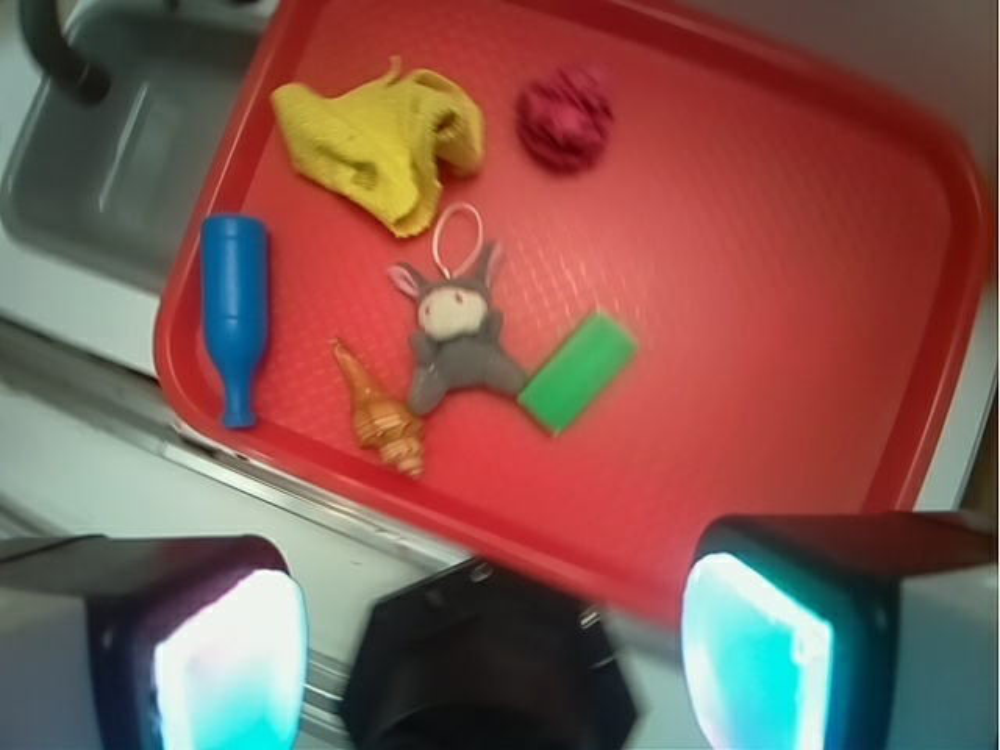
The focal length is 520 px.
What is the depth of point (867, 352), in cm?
26.3
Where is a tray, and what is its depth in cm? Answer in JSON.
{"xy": [813, 360], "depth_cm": 26.5}
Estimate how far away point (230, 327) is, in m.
0.258
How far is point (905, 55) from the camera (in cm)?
25.8
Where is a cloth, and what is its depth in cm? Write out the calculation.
Position in the image: (378, 141)
Edge pixels: (334, 193), (416, 69)
Size in the image = sqrt((416 - 334)**2 + (193 - 69)**2) = 149 px
True size ~ 7.6 cm
Distance = focal length * true size / size in the image = 520 * 7.6 / 149 = 26.5 cm
